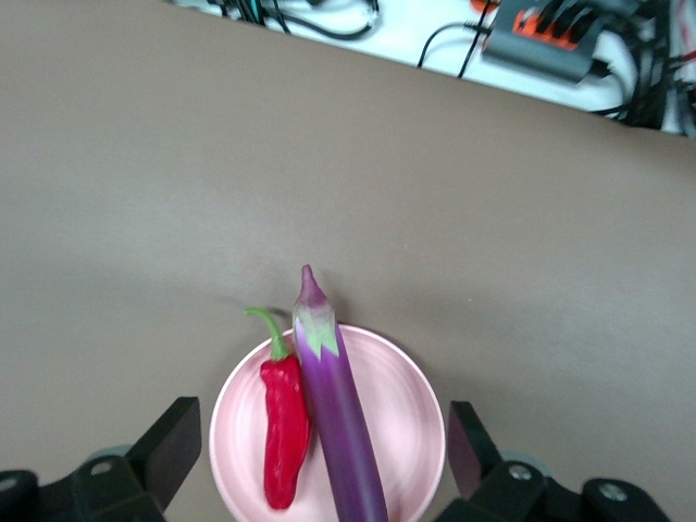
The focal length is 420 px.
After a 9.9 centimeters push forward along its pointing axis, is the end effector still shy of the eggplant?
yes

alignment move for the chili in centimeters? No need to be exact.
For a straight-on approach to the chili, shift the end effector 4 centimeters left and 9 centimeters down.

